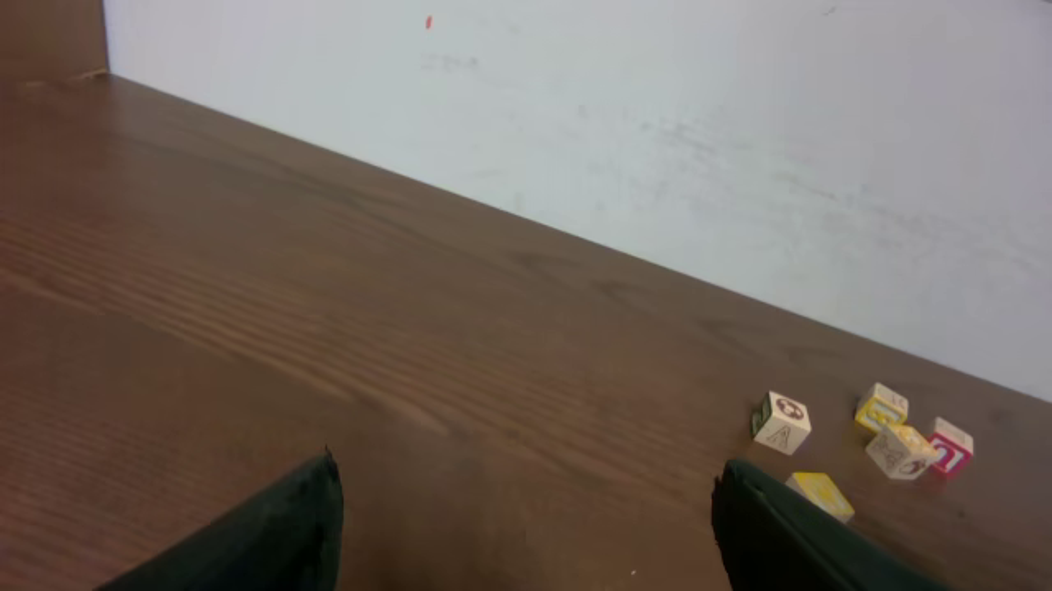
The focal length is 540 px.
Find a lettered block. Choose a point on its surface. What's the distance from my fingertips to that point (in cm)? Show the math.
Where the fingertips would meet: pixel (524, 485), depth ~ 9.5 cm
Lettered block: pixel (779, 417), depth ~ 38.5 cm
Ahead = object depth - fingertip depth = 38.5 - 9.5 = 29.0 cm
Right of the fingertips ~ 18.2 cm
Down from the fingertips ~ 5.4 cm
Total distance = sqrt(ahead**2 + right**2 + down**2) = sqrt(29.0**2 + 18.2**2 + 5.4**2) = 34.7 cm
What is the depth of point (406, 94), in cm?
56.0
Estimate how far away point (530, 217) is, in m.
0.606
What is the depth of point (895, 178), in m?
0.531
